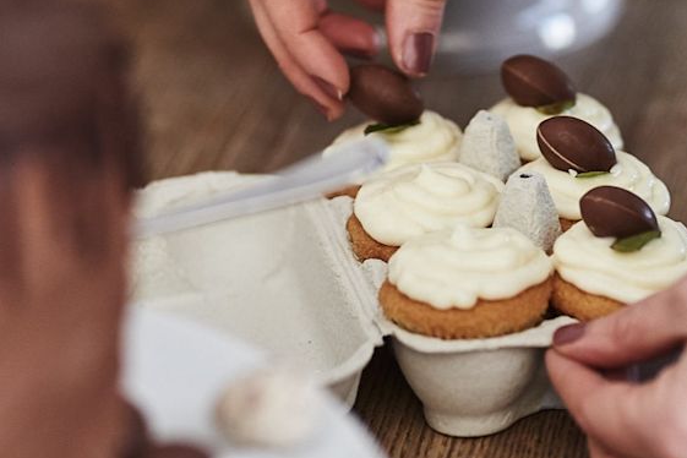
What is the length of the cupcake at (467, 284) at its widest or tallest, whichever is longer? 4.3 cm
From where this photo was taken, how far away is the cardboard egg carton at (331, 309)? 64.7 cm
